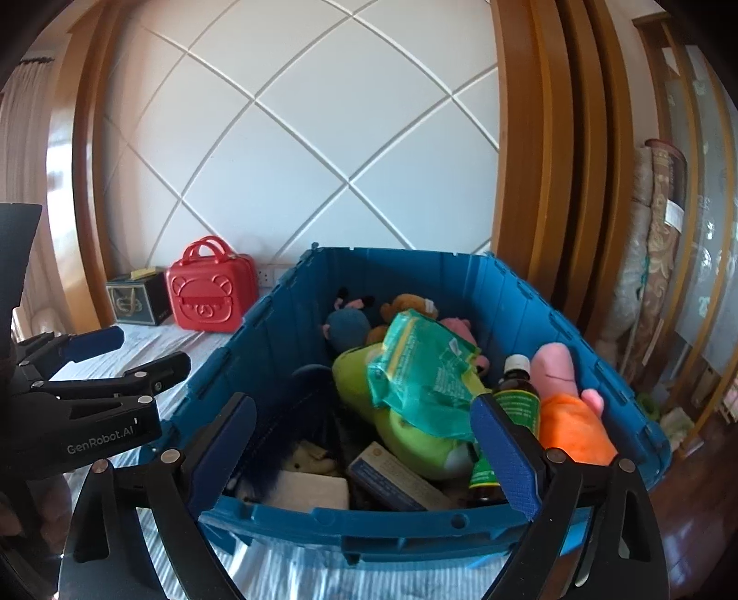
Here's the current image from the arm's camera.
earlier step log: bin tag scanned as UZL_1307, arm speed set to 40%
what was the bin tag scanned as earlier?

UZL_1307

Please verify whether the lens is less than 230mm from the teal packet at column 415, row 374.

Yes

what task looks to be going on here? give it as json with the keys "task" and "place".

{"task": "picking up or sorting mixed items", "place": "large blue bin"}

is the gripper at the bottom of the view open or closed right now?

open, jaws wide apart

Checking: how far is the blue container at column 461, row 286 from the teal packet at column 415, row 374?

483mm

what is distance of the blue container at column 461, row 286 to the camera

614mm

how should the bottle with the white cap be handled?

grip it firmly and keep it upright

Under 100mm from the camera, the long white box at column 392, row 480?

No

